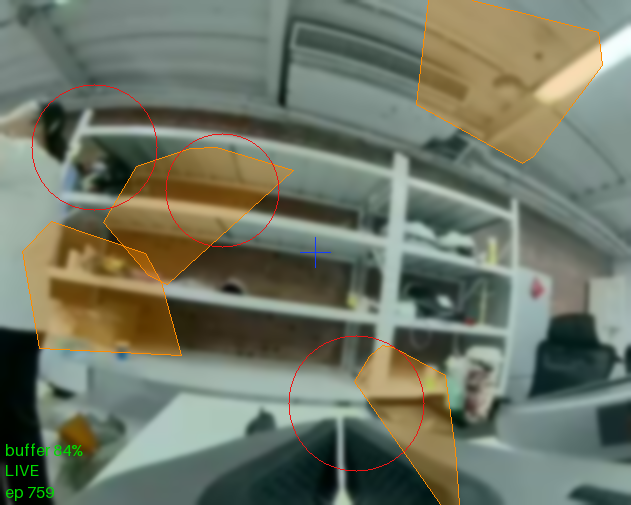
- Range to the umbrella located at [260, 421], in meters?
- 0.39 metres
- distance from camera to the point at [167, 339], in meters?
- 1.63 metres
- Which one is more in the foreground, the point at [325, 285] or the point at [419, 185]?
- The point at [419, 185]
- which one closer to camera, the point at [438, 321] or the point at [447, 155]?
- The point at [438, 321]
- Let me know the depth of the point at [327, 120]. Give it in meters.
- 2.05 metres
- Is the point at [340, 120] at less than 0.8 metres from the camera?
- Nope
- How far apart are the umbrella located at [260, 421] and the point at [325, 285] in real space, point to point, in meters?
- 1.55 metres
